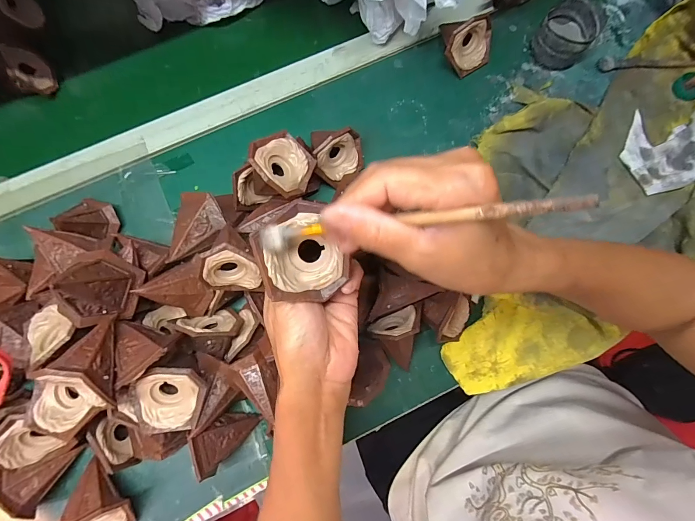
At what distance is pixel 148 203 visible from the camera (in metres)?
0.419

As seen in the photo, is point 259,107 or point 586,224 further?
point 259,107

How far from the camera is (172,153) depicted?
1.409 ft

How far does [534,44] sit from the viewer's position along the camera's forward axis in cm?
44.0

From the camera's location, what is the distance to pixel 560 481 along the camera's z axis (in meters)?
0.264

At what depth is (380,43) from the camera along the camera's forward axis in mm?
443

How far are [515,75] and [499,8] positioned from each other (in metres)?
0.101

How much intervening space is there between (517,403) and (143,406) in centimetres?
40.4

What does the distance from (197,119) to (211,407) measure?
34.1 centimetres

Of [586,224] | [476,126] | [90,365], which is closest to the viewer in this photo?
[90,365]

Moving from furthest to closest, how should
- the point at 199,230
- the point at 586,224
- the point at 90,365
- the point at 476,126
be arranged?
the point at 476,126 > the point at 586,224 > the point at 199,230 > the point at 90,365

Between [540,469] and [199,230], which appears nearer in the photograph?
[540,469]

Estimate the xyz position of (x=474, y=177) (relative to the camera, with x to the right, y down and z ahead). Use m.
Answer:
(0.059, -0.039, 0.157)

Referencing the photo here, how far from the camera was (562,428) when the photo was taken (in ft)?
1.221

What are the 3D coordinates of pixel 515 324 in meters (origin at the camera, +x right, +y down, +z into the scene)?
(0.190, 0.072, 0.385)

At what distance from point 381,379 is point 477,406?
0.165 m

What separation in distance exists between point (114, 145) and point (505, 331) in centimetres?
51.5

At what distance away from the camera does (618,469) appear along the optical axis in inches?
9.99

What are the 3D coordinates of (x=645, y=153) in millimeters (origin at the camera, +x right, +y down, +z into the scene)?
(371, -133, 417)

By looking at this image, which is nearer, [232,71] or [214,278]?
[214,278]

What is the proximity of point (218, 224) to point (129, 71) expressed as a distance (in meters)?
0.267

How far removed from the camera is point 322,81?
440 millimetres

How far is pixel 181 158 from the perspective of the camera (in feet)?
1.406
